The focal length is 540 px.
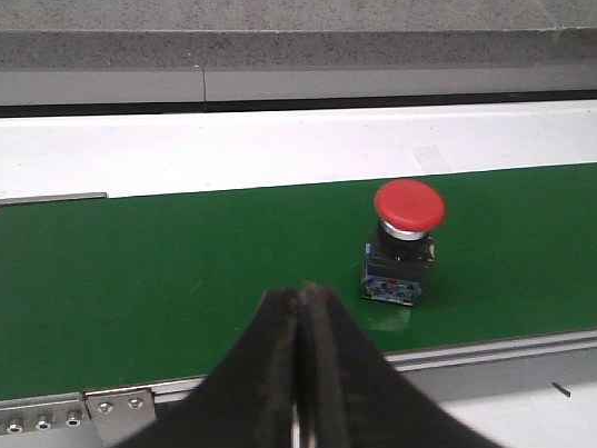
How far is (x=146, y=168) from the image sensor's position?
0.519 m

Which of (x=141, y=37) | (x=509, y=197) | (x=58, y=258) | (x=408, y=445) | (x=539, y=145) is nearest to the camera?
(x=408, y=445)

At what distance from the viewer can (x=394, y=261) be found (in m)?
0.314

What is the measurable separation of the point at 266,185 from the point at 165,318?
0.709 feet

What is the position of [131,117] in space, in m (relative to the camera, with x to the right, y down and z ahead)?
(-0.176, -0.113, 0.573)

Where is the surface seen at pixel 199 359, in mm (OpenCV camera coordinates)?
(-55, 75, 307)

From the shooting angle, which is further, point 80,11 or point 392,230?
point 80,11

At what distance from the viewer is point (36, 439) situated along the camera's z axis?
0.341 metres

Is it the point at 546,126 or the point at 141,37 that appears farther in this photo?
the point at 546,126

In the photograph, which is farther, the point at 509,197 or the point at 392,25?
the point at 392,25

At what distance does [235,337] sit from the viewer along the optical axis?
0.320 m

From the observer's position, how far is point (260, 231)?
14.89 inches

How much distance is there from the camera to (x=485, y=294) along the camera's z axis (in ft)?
1.151

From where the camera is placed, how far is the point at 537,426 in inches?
14.49

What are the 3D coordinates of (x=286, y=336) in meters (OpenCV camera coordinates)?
(-0.002, 0.019, 0.096)

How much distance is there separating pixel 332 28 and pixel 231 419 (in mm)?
515

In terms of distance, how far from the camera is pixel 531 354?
342mm

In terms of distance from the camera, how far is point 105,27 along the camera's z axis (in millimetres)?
504

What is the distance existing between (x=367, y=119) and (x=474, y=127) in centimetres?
11.8

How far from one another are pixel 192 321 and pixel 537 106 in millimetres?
501

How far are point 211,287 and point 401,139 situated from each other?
312mm

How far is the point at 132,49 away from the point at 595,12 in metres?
0.498

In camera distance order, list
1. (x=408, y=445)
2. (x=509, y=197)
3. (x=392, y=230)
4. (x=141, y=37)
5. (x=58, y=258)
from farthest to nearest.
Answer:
(x=141, y=37)
(x=509, y=197)
(x=58, y=258)
(x=392, y=230)
(x=408, y=445)
